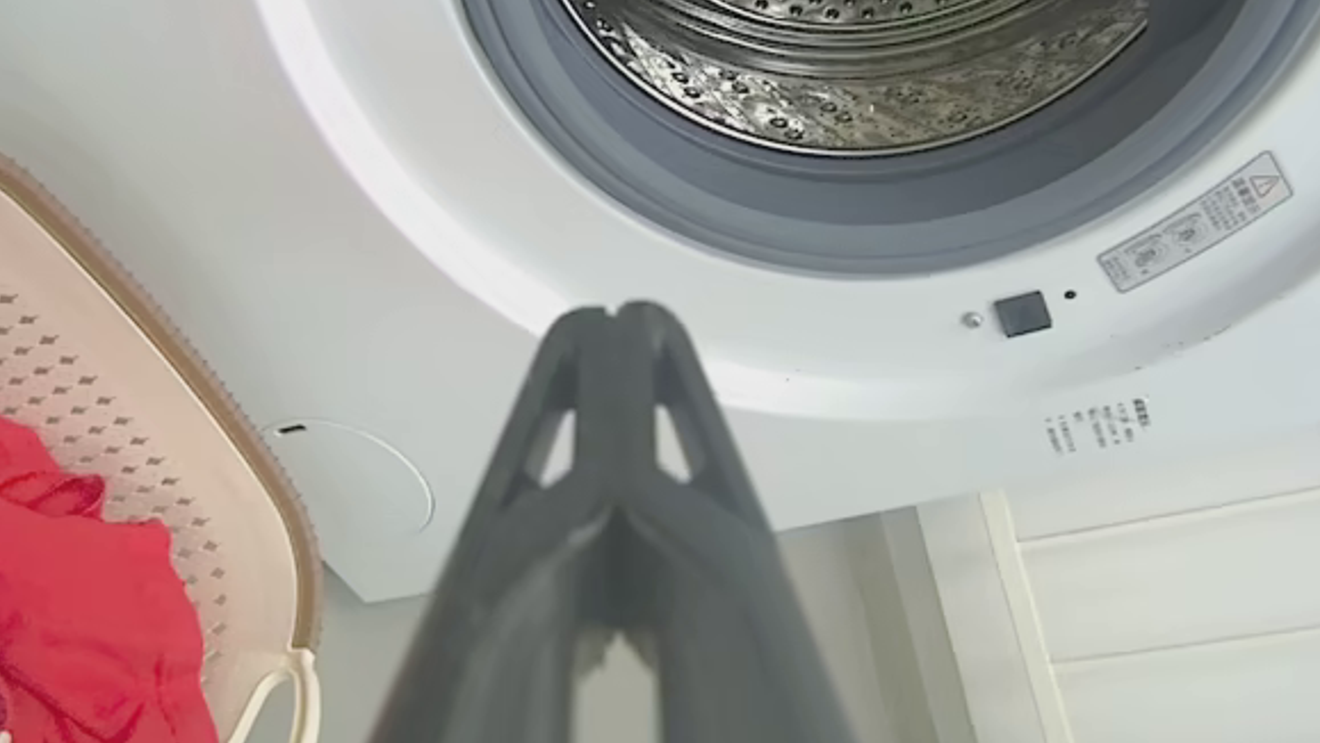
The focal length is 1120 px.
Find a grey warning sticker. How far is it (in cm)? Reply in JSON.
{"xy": [1250, 188], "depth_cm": 46.8}
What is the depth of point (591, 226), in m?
0.535
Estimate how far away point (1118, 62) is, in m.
0.461
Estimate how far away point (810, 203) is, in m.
0.529
